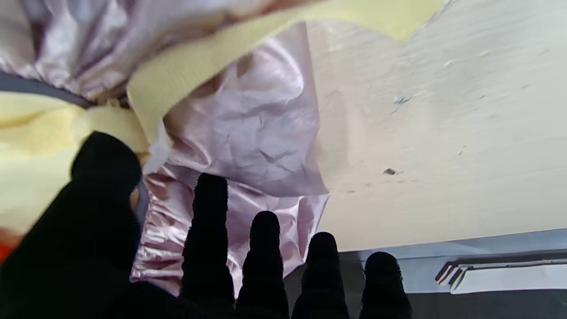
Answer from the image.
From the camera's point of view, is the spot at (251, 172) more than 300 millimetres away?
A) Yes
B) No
B)
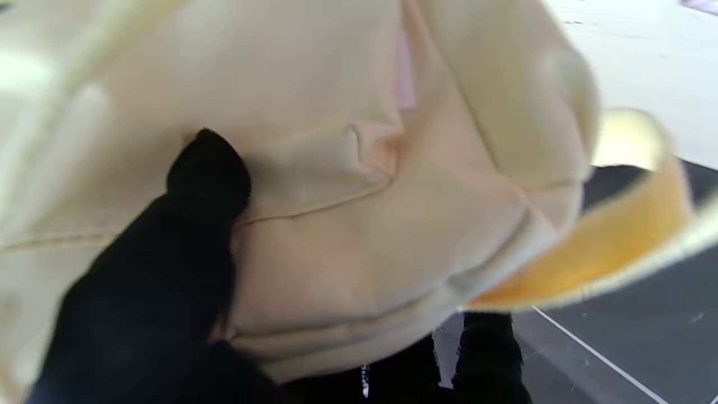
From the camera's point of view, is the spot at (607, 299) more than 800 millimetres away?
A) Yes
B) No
B)
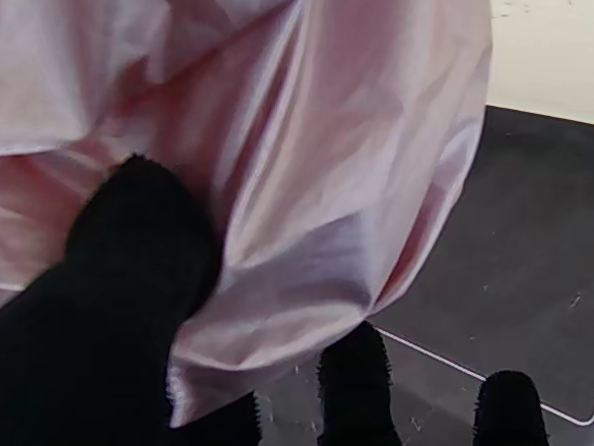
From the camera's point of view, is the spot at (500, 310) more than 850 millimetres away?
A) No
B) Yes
A)
